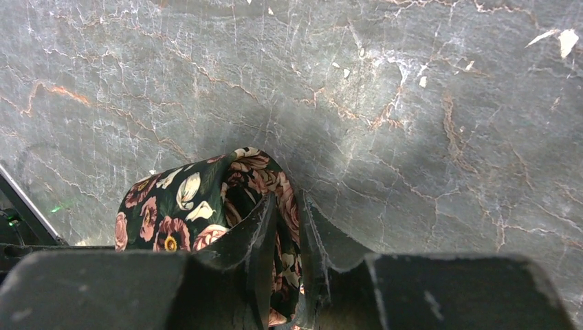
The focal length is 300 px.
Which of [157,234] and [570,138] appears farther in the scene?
[157,234]

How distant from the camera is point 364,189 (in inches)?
5.38

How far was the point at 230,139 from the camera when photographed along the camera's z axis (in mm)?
168

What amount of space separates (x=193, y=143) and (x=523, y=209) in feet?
0.54

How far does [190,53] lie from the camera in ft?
0.55

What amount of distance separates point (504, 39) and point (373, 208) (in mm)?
80

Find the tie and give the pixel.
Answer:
(172, 213)

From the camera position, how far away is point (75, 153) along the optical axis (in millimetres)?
254

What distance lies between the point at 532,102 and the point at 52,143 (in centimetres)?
34.4

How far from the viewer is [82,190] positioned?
26.3cm

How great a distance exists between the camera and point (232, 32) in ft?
0.50

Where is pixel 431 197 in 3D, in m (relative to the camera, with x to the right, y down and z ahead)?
(0.059, 0.013, 0.123)

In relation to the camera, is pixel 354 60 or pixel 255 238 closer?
pixel 255 238

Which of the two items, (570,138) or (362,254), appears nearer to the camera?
(362,254)

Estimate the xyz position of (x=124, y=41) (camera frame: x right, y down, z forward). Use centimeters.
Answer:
(-10.7, -8.1, 19.1)

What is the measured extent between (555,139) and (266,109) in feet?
0.38

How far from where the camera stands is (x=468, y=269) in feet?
0.11

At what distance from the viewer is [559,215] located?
0.10 m
